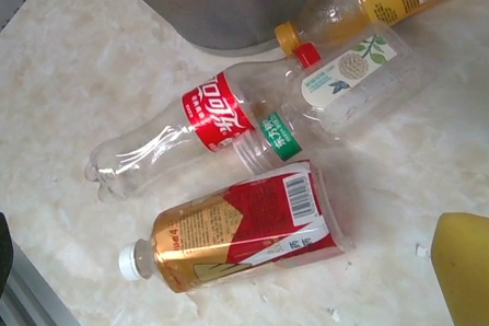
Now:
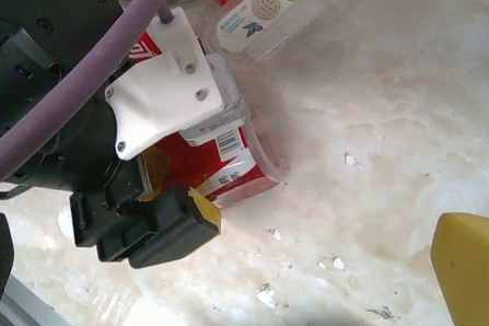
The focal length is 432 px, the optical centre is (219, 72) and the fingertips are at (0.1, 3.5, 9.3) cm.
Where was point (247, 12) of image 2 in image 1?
[334, 71]
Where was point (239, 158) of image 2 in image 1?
[312, 224]
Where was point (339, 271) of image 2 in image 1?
out of view
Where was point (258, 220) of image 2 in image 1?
[317, 297]
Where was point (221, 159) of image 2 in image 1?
[294, 223]
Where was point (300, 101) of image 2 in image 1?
[373, 179]
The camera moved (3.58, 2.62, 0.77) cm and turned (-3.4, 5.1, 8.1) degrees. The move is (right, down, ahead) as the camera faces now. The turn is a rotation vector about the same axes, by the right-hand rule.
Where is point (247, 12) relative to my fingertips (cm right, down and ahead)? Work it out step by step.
Match in image 1: (334, 71)
Lens distortion: small
Corrected for the turn = (334, 71) rotated by (3.4, -5.1, -8.1) degrees = (291, 32)
Parallax in x = 291 - 247 = 44 px
Pixels from centre = 291 - 219 = 72 px
Depth = (focal length × move right - pixels from centre × move ahead) / parallax = (432 × 3.58 - 72 × 0.77) / 44 = (1546.56 - 55.44) / 44 = 1491.12 / 44 = 33.9 cm
Right of the camera = (x - centre x) × depth / focal length = (247 - 219) × 33.9 / 432 = 2.2 cm
Down from the camera = (y - centre y) × depth / focal length = (12 - 72) × 33.9 / 432 = -4.7 cm
Offset = (right, down, depth) - fingertips = (2.2, -4.7, 33.9) - (0.1, 3.5, 9.3) = (2.1, -8.2, 24.6) cm
Between the fingers? no
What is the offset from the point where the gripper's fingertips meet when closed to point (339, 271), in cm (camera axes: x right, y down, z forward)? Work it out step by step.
Match in image 1: out of view, so can't triangulate
Depth ≈ 29.4 cm
Right of the camera ≈ 8.3 cm
Down from the camera ≈ 13.7 cm
Offset = (right, down, depth) - fingertips = (8.3, 13.7, 29.4) - (0.1, 3.5, 9.3) = (8.2, 10.2, 20.1) cm
Between the fingers? no
